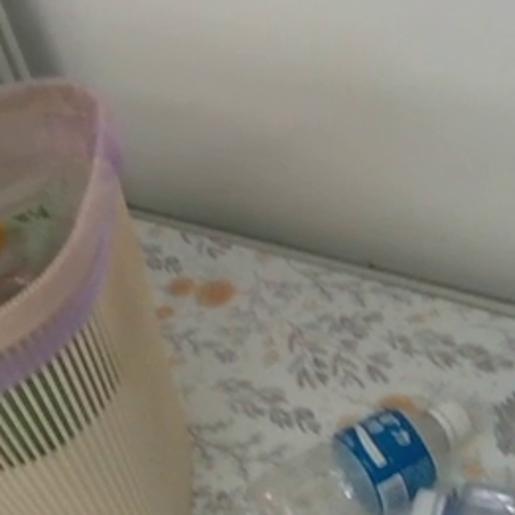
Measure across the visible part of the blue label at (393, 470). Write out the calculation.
Physical size: about 6.0 cm
Edge pixels: (368, 419), (409, 502)
Size in pixels = sqrt((409 - 368)^2 + (502 - 419)^2) = 93 px
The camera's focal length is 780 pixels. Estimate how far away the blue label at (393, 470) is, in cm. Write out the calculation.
Distance = focal length * physical size / size in pixels = 780 * 6.0 / 93 = 50.3 cm
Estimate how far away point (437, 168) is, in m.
0.67
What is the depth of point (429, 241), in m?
0.72
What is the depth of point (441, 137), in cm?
64.7
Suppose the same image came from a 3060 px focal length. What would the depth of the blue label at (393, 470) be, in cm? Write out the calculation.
Distance = focal length * physical size / size in pixels = 3060 * 6.0 / 93 = 197.4 cm
